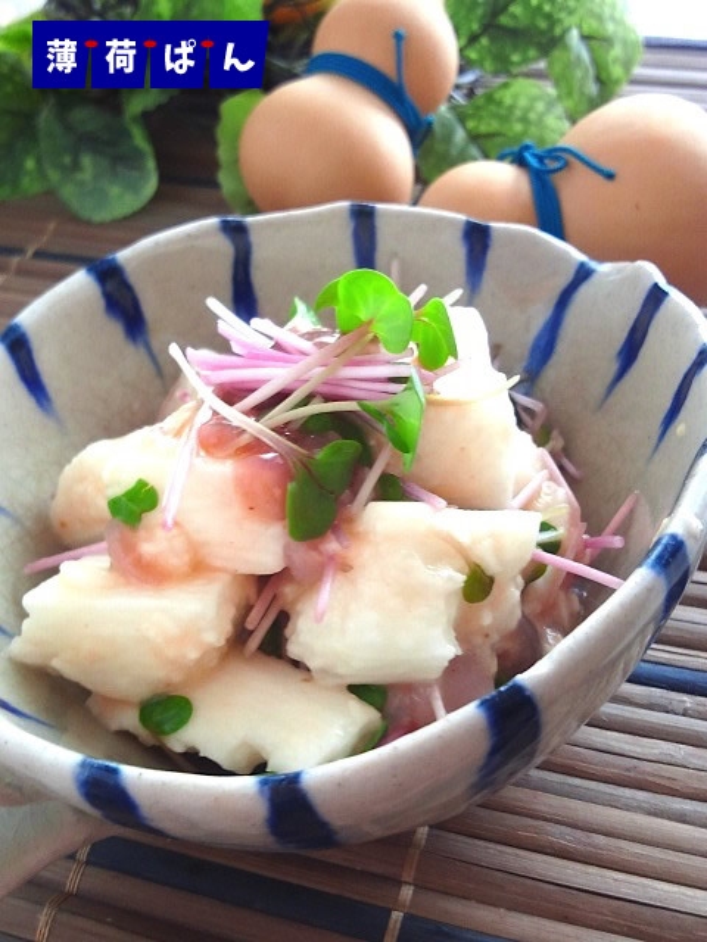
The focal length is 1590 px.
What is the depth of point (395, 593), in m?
0.20
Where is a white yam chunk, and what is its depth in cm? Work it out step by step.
Position in the image: (259, 716)
Edges: (92, 710), (380, 721)
Size in the image = √((380 − 92)² + (721 − 710)²) = 288 px
True size ≈ 3.7 cm
Distance = focal length × true size ÷ size in the image = 1590 × 3.7 ÷ 288 = 20.4 cm
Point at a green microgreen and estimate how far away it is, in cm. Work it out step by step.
Position in the image: (320, 489)
Edges: (293, 539), (346, 439)
Size in the image = √((346 − 293)² + (539 − 439)²) = 113 px
True size ≈ 1.5 cm
Distance = focal length × true size ÷ size in the image = 1590 × 1.5 ÷ 113 = 21.1 cm
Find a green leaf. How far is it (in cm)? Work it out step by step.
Position in the image: (96, 158)
Edges: (49, 102), (139, 208)
Size in the image = √((139 − 49)² + (208 − 102)²) = 139 px
True size ≈ 3.1 cm
Distance = focal length × true size ÷ size in the image = 1590 × 3.1 ÷ 139 = 35.5 cm
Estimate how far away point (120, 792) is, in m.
0.18
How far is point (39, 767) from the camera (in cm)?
19.0
